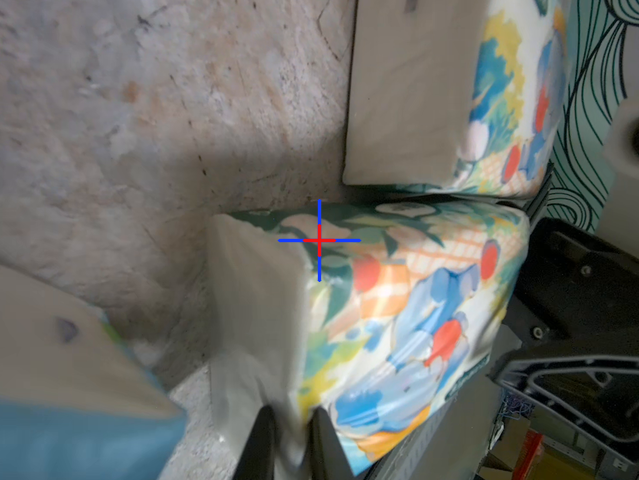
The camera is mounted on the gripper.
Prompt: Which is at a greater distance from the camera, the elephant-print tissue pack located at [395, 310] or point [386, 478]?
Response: point [386, 478]

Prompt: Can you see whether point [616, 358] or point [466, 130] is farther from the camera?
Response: point [616, 358]

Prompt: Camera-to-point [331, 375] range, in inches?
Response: 3.2

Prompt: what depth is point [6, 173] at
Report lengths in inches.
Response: 2.4

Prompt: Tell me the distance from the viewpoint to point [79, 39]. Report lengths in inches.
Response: 2.6

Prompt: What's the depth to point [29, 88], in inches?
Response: 2.4

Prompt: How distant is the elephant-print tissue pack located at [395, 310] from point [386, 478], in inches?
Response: 9.1

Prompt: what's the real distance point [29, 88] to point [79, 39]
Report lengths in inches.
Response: 0.6

